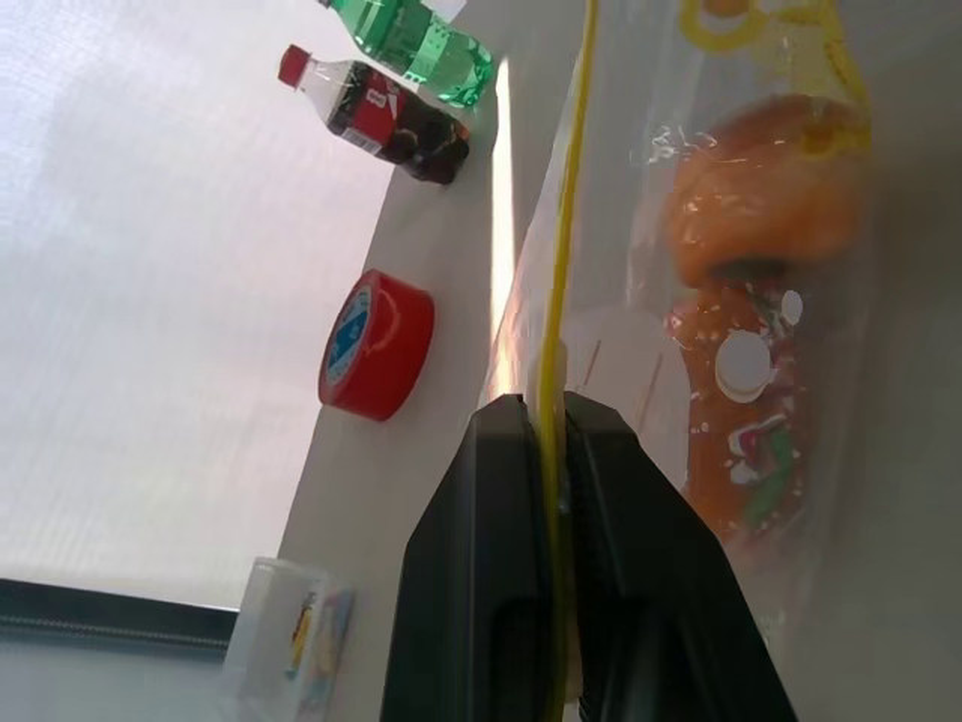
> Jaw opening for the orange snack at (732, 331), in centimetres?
3.2 cm
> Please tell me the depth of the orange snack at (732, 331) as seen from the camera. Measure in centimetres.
16.3 cm
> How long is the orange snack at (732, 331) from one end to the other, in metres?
0.072 m
